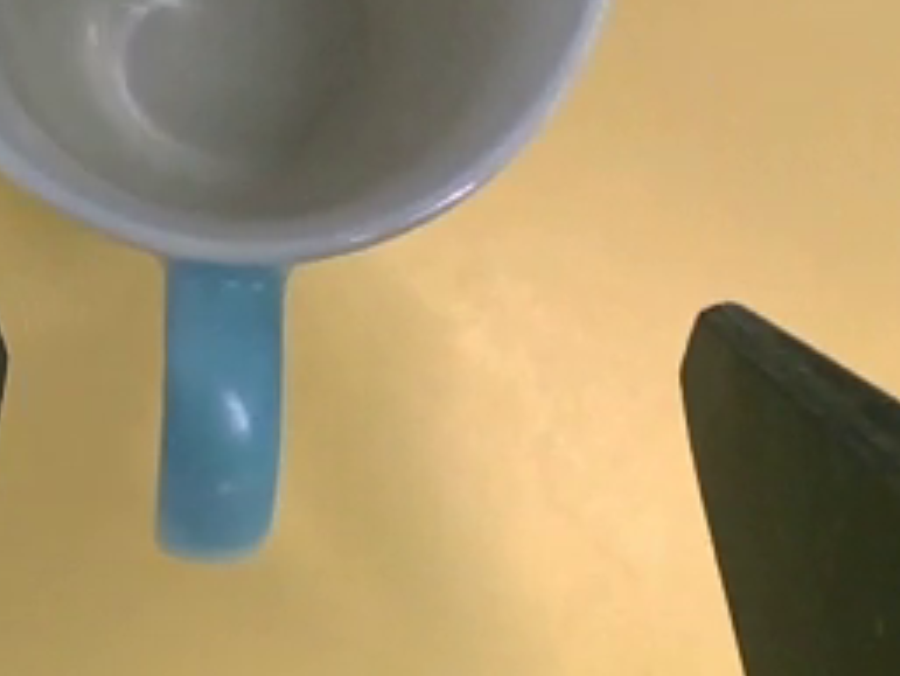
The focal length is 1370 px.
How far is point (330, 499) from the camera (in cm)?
24.1
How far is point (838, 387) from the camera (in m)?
0.12
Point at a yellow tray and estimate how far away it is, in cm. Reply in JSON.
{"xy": [821, 180], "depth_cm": 25.6}
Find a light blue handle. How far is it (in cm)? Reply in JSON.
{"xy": [222, 408], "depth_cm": 15.1}
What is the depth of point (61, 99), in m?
0.21
